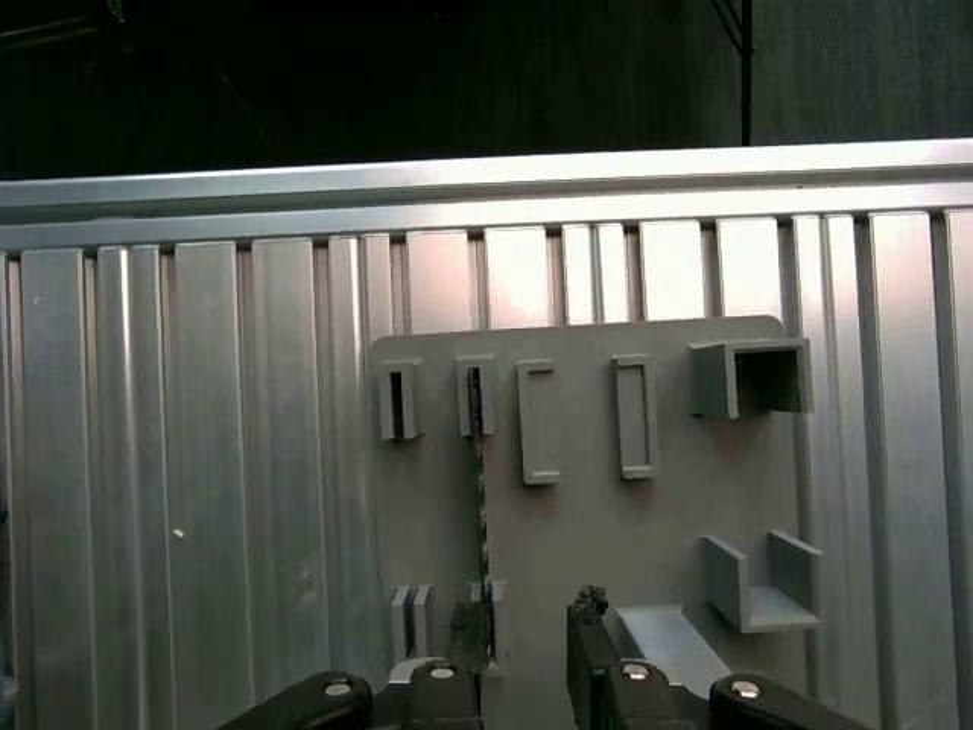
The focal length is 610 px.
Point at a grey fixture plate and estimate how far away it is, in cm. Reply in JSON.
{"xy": [605, 508], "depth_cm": 29.8}
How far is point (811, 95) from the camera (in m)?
1.172
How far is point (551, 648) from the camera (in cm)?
29.8
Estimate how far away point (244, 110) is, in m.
1.140
